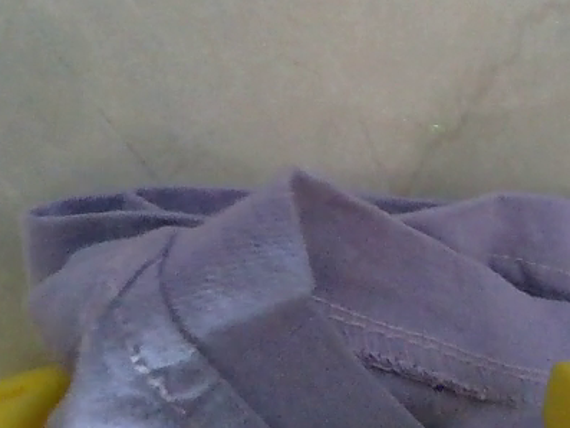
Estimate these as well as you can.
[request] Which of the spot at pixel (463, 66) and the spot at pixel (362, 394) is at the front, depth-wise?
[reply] spot at pixel (362, 394)
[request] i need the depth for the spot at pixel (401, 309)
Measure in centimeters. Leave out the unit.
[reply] 9.5
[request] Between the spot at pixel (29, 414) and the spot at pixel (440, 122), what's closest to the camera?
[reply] spot at pixel (29, 414)
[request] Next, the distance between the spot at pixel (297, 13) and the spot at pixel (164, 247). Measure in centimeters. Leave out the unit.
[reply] 4.9
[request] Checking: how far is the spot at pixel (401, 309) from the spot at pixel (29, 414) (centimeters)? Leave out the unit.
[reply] 5.7
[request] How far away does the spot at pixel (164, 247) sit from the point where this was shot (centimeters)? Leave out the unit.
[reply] 8.1
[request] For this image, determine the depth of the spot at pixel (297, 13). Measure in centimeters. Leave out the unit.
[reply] 10.0
